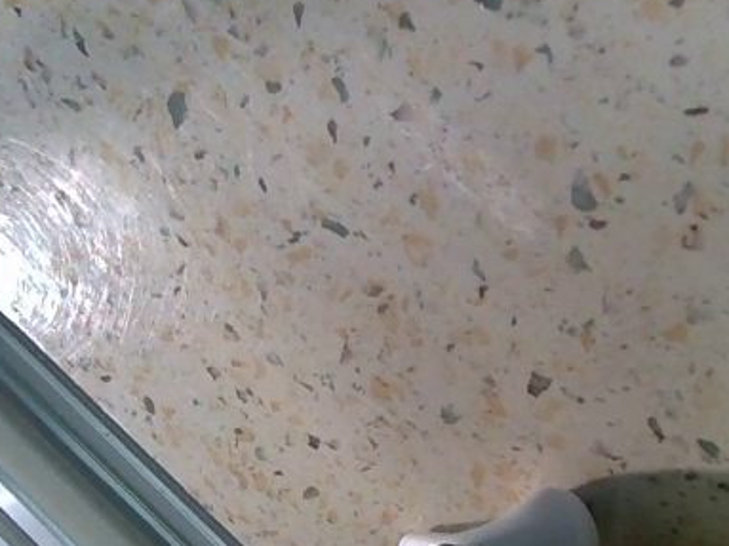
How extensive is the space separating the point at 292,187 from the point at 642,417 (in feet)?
0.175

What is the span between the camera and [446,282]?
9.3 centimetres

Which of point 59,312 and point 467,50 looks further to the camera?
point 59,312

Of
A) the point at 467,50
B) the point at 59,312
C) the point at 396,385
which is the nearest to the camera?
the point at 467,50

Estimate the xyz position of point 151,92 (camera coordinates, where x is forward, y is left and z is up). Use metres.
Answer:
(0.109, 0.029, 0.025)

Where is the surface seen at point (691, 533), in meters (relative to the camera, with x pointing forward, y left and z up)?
(0.085, -0.040, -0.032)

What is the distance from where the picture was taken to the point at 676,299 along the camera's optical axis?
3.04 inches

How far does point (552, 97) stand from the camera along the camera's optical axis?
78mm

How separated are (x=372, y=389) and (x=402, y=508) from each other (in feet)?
0.065

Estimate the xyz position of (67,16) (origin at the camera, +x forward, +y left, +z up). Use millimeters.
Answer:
(113, 41, 36)

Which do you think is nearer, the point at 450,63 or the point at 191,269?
the point at 450,63

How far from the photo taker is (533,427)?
9.2 centimetres

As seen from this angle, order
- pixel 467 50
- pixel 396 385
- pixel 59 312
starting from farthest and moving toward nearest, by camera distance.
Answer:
1. pixel 59 312
2. pixel 396 385
3. pixel 467 50

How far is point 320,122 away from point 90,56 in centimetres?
4.0

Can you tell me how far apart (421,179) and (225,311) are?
0.134ft

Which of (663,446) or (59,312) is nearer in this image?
(663,446)

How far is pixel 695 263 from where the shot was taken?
0.075 meters

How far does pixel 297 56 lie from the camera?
9.4 centimetres

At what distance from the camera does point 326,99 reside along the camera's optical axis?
0.308ft

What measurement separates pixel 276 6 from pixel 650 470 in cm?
7.2

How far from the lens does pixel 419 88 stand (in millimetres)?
86

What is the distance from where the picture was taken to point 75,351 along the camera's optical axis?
5.50 inches
